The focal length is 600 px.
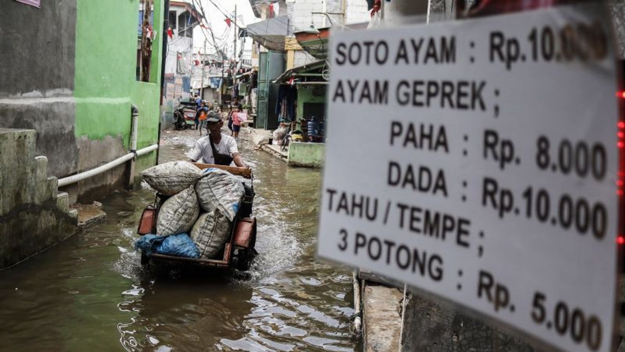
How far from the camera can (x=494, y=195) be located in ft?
5.41

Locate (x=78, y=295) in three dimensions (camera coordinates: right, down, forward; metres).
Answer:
(-2.35, 1.20, 6.03)

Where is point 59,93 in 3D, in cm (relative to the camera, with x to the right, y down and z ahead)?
(-376, -122, 891)

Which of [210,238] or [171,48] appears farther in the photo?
[171,48]

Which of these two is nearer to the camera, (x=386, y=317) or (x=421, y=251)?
(x=421, y=251)

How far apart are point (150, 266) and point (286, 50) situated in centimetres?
2544

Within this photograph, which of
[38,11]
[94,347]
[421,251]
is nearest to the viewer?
[421,251]

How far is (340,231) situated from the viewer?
2.03 m

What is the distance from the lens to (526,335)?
62.3 inches

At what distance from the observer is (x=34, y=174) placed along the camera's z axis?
7.01m

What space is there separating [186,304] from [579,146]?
5.06 metres

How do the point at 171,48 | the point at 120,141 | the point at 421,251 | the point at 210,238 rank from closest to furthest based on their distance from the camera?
the point at 421,251
the point at 210,238
the point at 120,141
the point at 171,48

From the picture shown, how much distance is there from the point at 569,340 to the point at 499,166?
0.48 meters

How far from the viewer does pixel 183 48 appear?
42.0 metres

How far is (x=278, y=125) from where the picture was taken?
111 ft

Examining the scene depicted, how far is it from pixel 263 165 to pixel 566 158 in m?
17.5

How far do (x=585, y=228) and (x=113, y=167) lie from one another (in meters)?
10.9

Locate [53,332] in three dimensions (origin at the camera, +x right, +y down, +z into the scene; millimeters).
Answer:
(-2203, 1328, 5102)

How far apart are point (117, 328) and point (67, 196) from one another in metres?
3.38

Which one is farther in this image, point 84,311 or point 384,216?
point 84,311

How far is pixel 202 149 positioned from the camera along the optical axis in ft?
25.3

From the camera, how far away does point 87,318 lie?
544 centimetres

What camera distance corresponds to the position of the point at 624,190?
1.41 meters
